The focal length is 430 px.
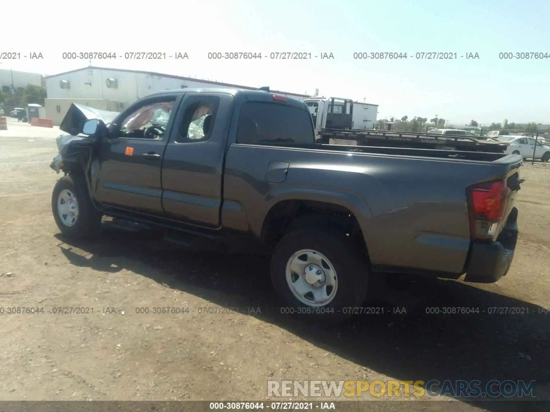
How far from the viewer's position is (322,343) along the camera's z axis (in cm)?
342

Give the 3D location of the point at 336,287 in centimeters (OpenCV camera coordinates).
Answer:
(50, 66, 350)

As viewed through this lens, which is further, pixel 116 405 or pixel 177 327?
pixel 177 327

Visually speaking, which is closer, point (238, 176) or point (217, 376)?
point (217, 376)

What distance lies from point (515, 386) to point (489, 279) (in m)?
0.72

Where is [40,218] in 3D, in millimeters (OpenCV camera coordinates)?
(-3590, 186, 6625)

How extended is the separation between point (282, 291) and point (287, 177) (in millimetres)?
1004

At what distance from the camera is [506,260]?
320 centimetres

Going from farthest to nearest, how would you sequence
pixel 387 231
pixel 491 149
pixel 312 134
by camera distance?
pixel 491 149 > pixel 312 134 > pixel 387 231

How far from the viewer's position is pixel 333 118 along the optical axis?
68.9ft

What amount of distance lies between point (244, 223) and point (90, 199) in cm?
249

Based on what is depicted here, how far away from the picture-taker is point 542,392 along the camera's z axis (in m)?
2.88

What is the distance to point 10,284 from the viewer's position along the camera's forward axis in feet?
14.0

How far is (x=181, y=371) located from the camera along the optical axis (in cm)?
299

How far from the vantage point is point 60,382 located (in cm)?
285

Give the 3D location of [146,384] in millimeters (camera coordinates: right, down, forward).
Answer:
(-846, 1174, 2848)

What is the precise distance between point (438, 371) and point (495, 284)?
2.00 metres

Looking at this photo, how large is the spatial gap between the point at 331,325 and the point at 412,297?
3.63 ft

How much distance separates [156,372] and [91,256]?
2559 millimetres

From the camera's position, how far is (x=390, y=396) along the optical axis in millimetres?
2814

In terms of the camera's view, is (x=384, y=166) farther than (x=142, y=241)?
No

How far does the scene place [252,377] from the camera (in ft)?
9.70

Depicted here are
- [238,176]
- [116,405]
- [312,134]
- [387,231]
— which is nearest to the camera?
[116,405]
